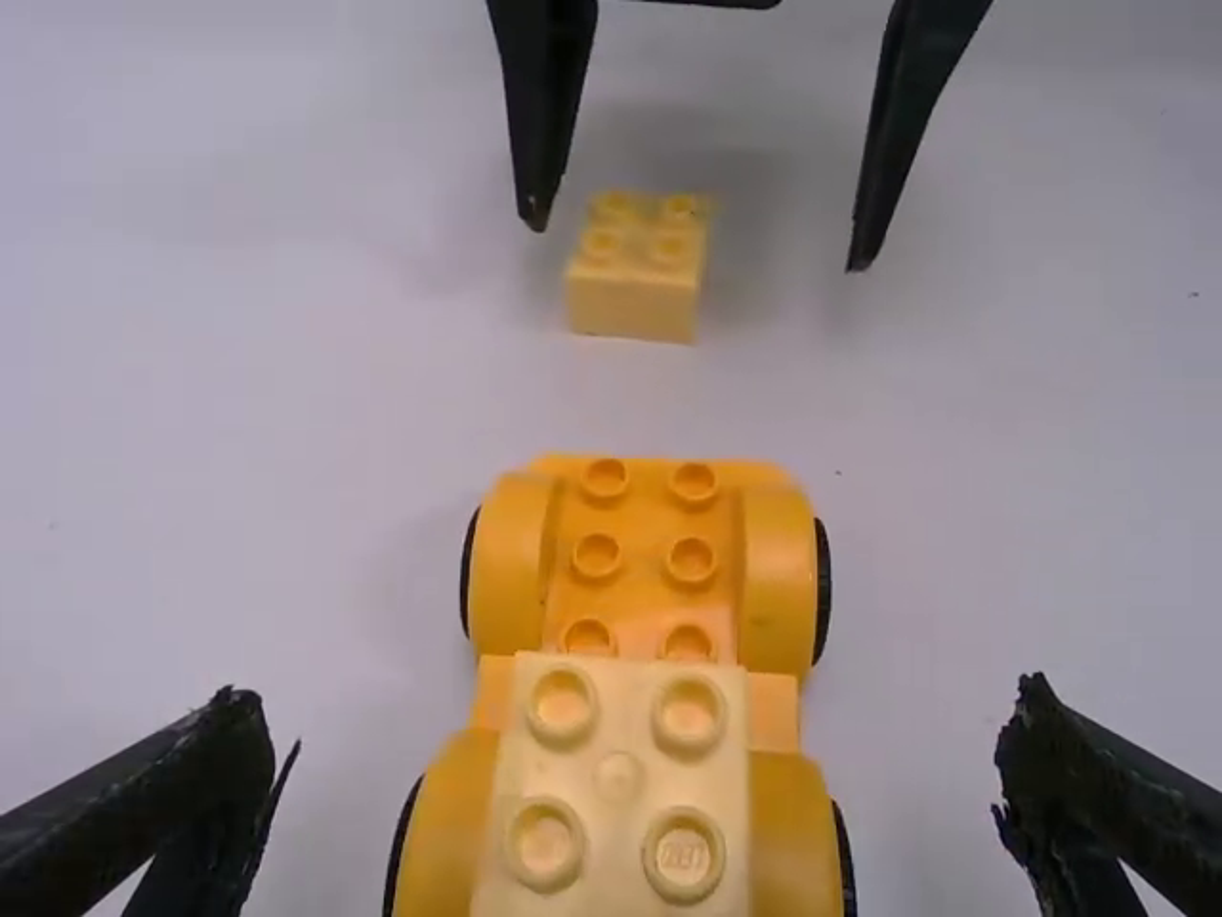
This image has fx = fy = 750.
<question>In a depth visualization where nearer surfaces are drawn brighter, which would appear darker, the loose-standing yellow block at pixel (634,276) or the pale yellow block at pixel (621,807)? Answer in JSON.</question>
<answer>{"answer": "the loose-standing yellow block"}</answer>
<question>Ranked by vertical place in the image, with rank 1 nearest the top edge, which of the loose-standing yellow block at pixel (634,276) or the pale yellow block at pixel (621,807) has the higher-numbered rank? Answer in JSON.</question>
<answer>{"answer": "the pale yellow block"}</answer>
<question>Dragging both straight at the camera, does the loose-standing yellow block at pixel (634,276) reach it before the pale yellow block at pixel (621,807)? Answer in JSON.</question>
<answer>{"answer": "no"}</answer>
